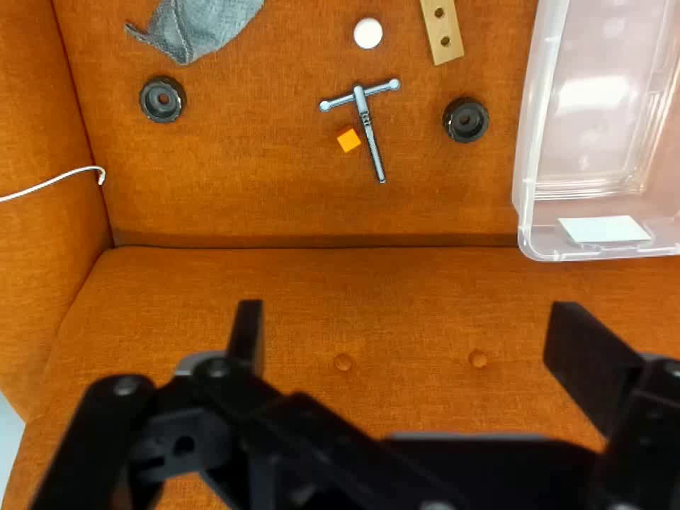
[request] How far back from the lens is the grey cloth near <205, 25>? Report lengths in centimeters. Just the number.
[reply] 67.6
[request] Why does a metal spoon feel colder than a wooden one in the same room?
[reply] Metal conducts heat away from your hand faster than wood does.
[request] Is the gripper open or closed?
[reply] Open
[request] depth of the surface at <347, 72>
Report lengths in centimeters. Just the number.
[reply] 72.7
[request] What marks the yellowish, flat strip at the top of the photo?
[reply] Round dark holes
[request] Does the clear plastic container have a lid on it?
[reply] No, its top is open.
